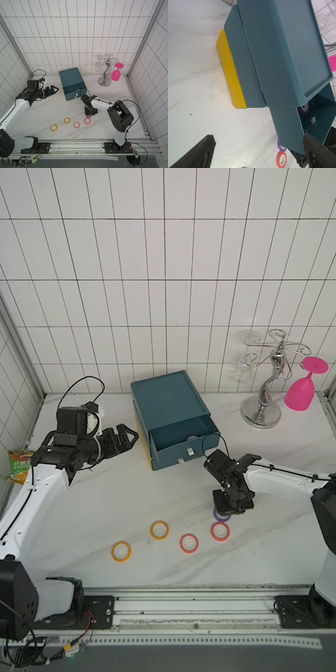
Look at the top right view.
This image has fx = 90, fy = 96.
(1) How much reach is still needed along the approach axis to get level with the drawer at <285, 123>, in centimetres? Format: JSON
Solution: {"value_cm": 5.3}
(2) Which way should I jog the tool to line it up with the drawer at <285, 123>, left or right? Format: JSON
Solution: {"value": "right"}
